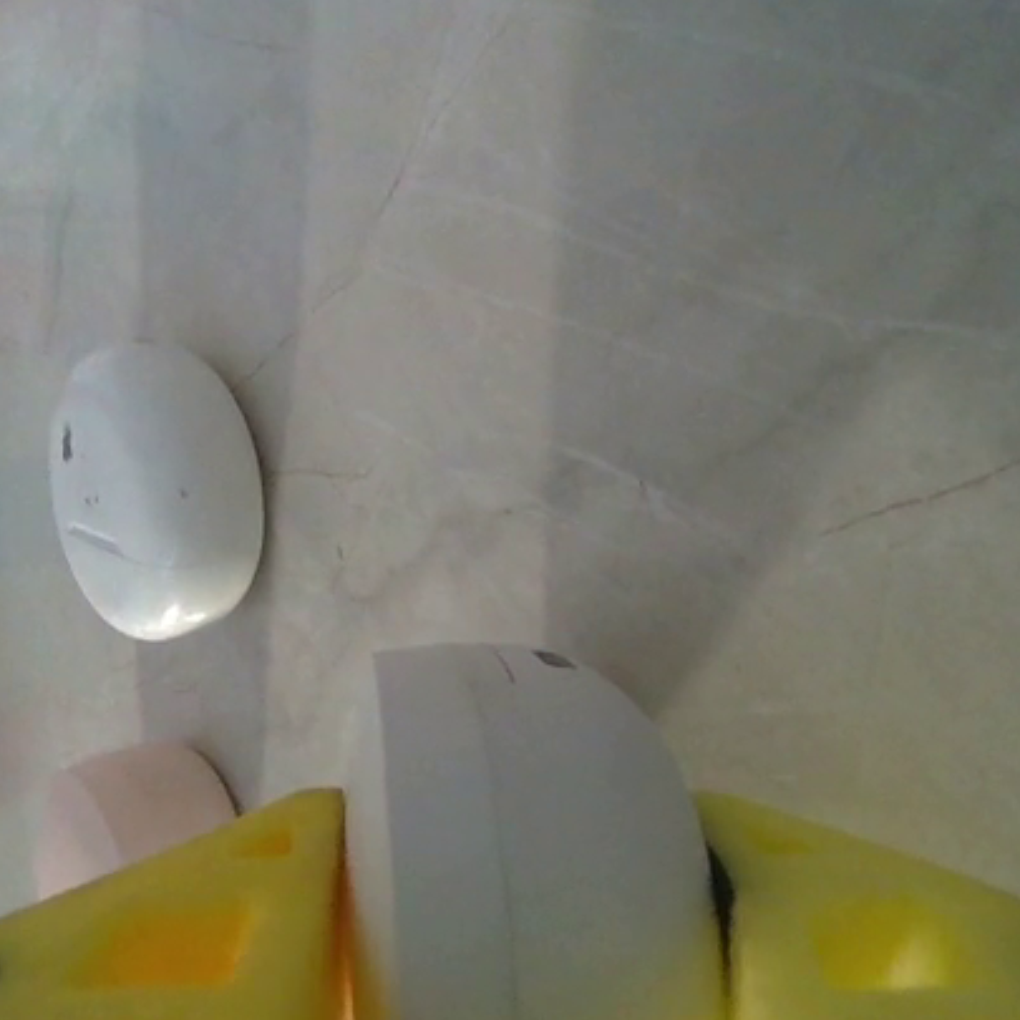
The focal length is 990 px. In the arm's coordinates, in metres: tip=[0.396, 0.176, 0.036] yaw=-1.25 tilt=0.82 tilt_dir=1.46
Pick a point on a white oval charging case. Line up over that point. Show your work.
White oval charging case: at (517, 850)
Spot straight below the gripper: (667, 767)
Gap right in the image ≈ 0.015 m, ignoring height (the point only appears left of the landing spot because of the viewpoint)
Gap up in the image ≈ 0.011 m, ignoring height (the point only appears below the landing spot because of the viewpoint)
Image right, in the arm's axes = (cos(yaw), sin(yaw)) = (cos(-1.25), sin(-1.25)) = (0.315, -0.949)
Image up, in the arm's axes = (-sin(yaw), cos(yaw)) = (0.949, 0.315)
Move = gap right × image right + gap up × image up = 0.015 × (0.315, -0.949) + 0.011 × (0.949, 0.315) = (0.015, -0.011) m
New position = tip + move = (0.396, 0.176) + (0.015, -0.011) = (0.411, 0.165) m
Distance to move = √(0.015² + (-0.011)²) = 0.019 m
Already lined up (within 0.02 m)? 0.019 < 0.02, so yes
